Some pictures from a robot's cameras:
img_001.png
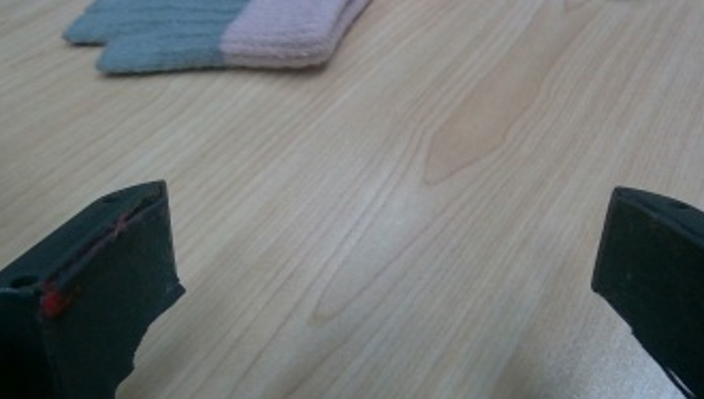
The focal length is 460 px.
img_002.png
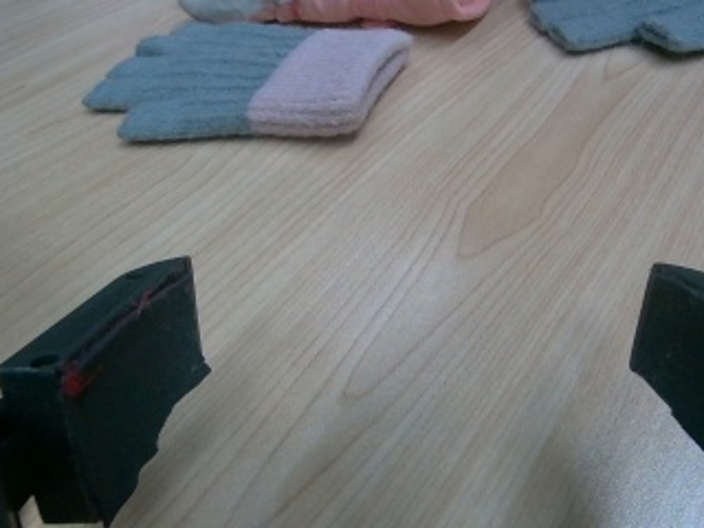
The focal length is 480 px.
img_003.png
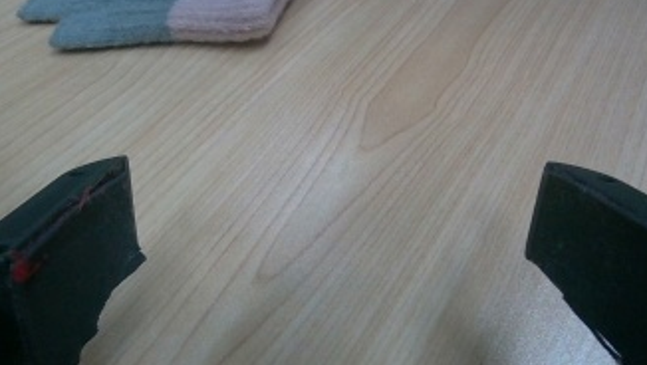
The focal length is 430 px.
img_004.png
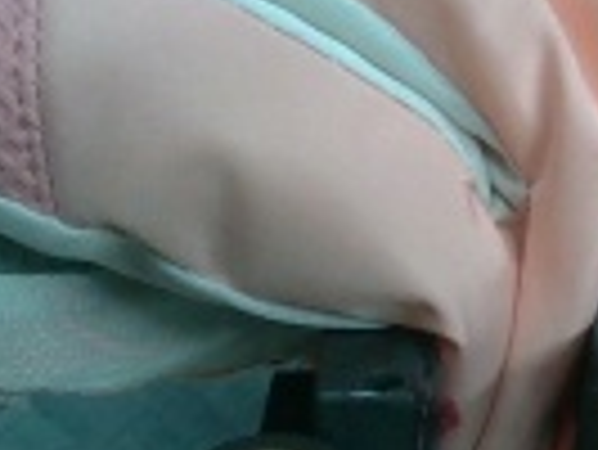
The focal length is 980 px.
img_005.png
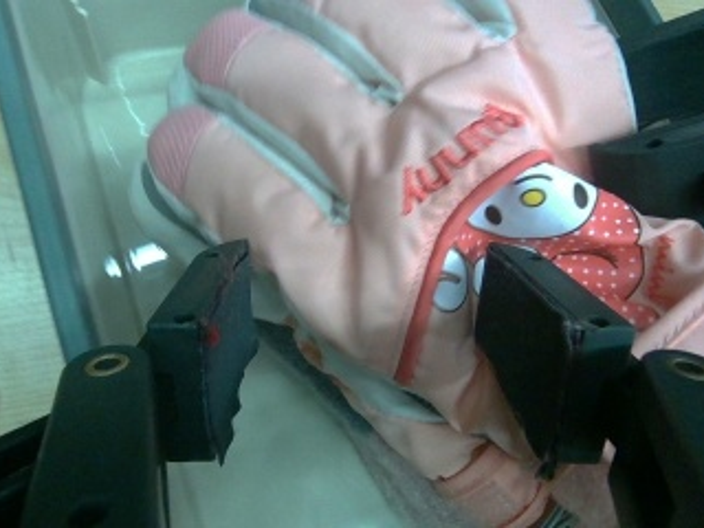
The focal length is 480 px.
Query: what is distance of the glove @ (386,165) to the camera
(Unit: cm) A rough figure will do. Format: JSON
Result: {"answer_cm": 10}
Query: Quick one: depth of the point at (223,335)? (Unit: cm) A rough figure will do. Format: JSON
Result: {"answer_cm": 8}
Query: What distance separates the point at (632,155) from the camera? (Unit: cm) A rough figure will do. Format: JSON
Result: {"answer_cm": 10}
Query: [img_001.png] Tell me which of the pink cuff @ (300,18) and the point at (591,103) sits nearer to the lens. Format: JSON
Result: {"answer": "point at (591,103)"}
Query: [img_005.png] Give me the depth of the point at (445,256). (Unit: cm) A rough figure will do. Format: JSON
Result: {"answer_cm": 9}
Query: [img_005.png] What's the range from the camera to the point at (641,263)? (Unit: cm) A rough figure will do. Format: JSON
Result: {"answer_cm": 10}
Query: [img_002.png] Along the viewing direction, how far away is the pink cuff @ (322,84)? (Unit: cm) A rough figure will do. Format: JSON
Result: {"answer_cm": 21}
